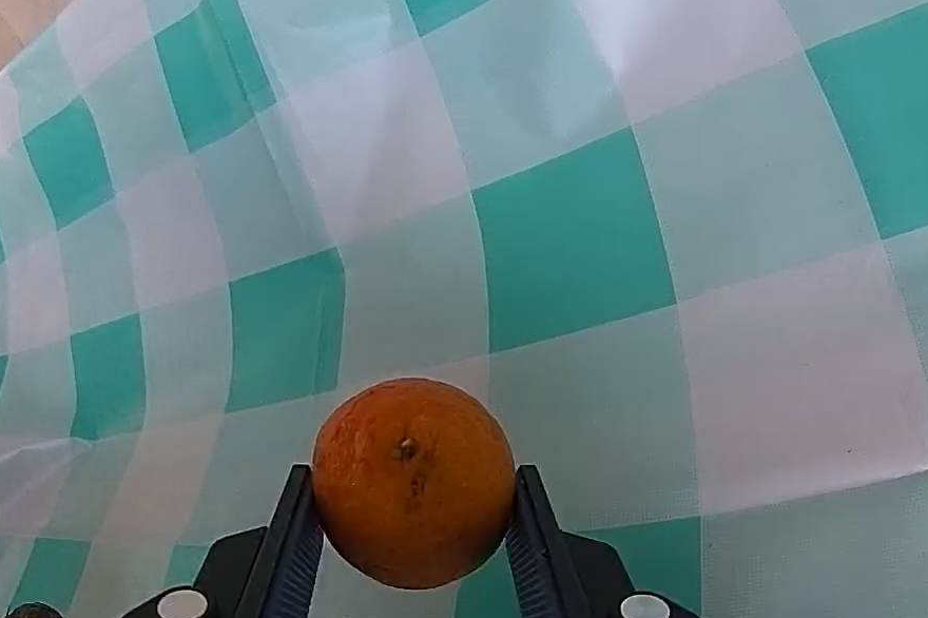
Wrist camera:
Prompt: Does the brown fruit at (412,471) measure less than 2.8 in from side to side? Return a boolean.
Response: true

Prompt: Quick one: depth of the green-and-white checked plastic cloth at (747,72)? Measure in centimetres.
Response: 15.4 cm

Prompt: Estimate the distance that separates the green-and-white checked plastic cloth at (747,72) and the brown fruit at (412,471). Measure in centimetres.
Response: 14.2 cm

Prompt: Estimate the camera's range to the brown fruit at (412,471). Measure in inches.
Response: 4.1 in

